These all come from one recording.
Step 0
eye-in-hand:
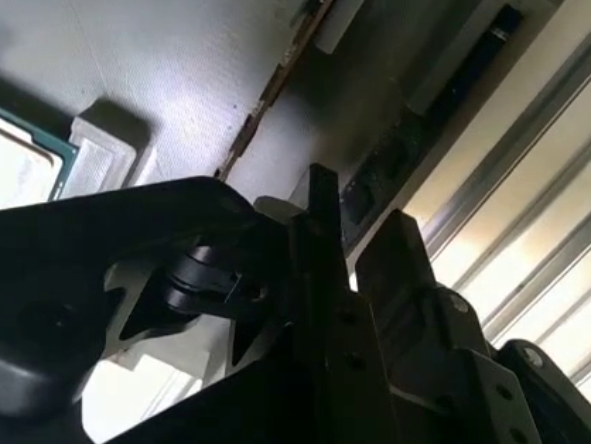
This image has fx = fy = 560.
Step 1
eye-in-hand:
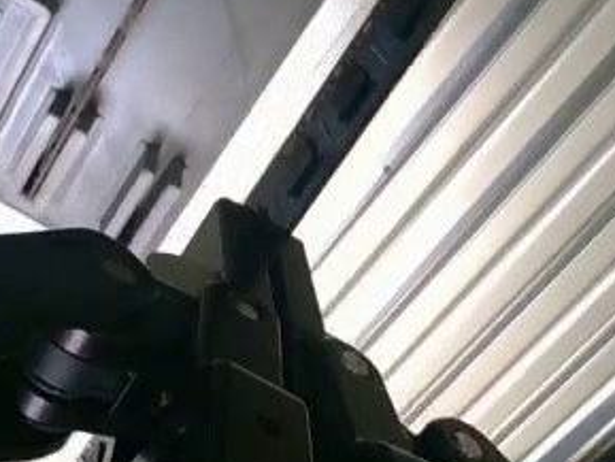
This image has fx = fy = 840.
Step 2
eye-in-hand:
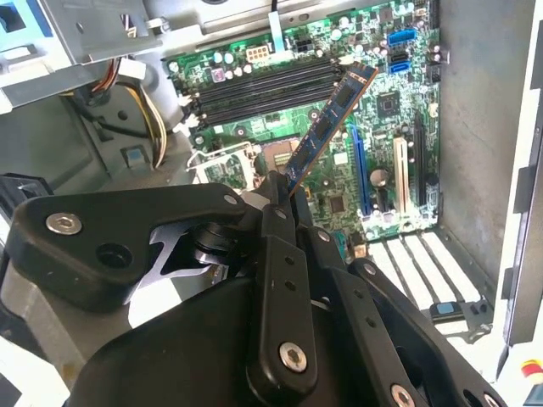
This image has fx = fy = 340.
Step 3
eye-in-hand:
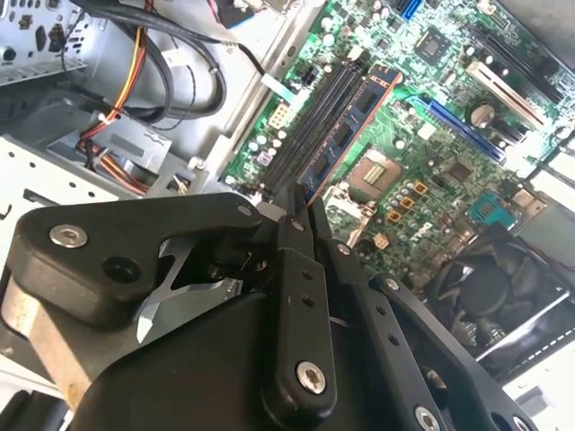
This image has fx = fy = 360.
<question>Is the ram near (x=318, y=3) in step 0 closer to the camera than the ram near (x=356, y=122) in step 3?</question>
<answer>yes</answer>
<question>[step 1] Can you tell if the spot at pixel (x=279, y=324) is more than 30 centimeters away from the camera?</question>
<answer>no</answer>
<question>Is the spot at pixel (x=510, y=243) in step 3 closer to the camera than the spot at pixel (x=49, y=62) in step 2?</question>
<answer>no</answer>
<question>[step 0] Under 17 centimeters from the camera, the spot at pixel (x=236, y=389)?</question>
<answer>yes</answer>
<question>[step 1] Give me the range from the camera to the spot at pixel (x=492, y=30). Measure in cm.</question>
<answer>29.9 centimeters</answer>
